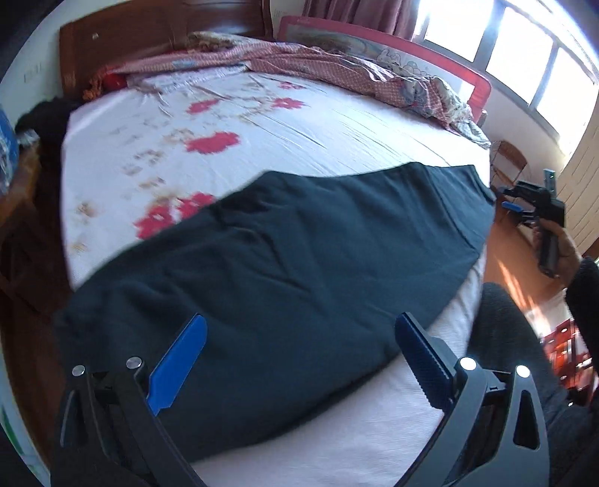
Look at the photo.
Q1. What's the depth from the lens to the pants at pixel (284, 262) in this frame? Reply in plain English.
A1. The depth of the pants at pixel (284, 262) is 22.9 centimetres.

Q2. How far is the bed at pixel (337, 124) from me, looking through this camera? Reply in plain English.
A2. The bed at pixel (337, 124) has a depth from the camera of 52.1 centimetres.

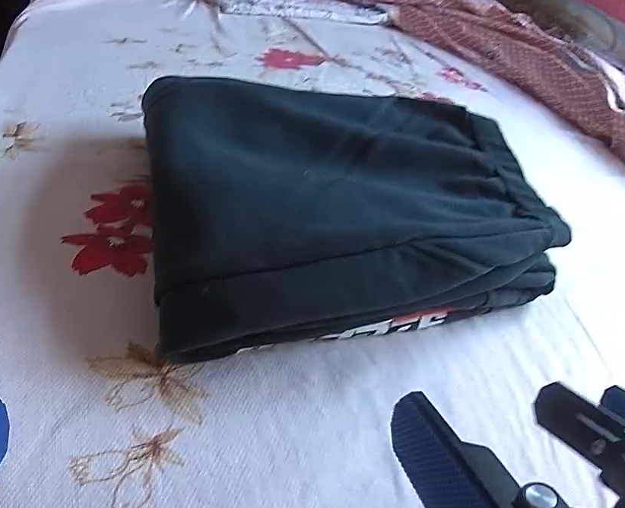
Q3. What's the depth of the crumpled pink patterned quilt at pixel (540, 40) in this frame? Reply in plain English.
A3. The depth of the crumpled pink patterned quilt at pixel (540, 40) is 94.1 centimetres.

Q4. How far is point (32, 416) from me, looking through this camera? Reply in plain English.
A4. Point (32, 416) has a depth from the camera of 17.5 centimetres.

